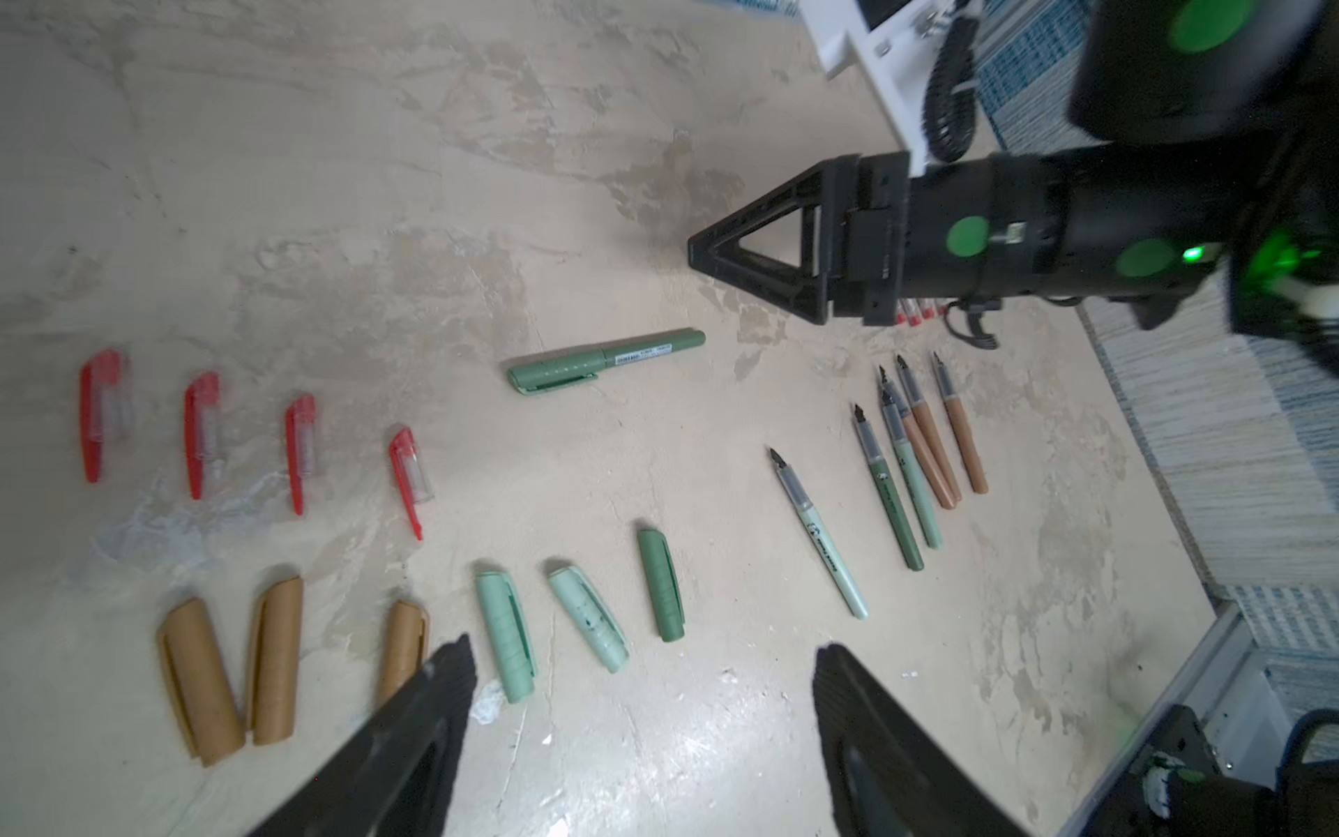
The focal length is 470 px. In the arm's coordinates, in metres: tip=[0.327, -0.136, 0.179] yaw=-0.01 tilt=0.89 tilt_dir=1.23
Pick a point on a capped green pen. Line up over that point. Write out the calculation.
Capped green pen: pixel (605, 360)
Going straight down, the gripper lands at: (517, 629)
Offset right in the picture ≈ 0.040 m
Offset up in the picture ≈ 0.139 m
Picture right, in the arm's axes = (cos(yaw), sin(yaw)) = (cos(-0.01), sin(-0.01)) = (1.000, -0.010)
Picture up, in the arm's axes = (-sin(yaw), cos(yaw)) = (0.010, 1.000)
Move = offset right × picture right + offset up × picture up = 0.040 × (1.000, -0.010) + 0.139 × (0.010, 1.000) = (0.041, 0.139) m
New position = tip + move = (0.327, -0.136) + (0.041, 0.139) = (0.368, 0.003) m
Distance to move = √(0.041² + 0.139²) = 0.145 m
Already lined up (within 0.02 m)? 0.145 ≥ 0.02, so no
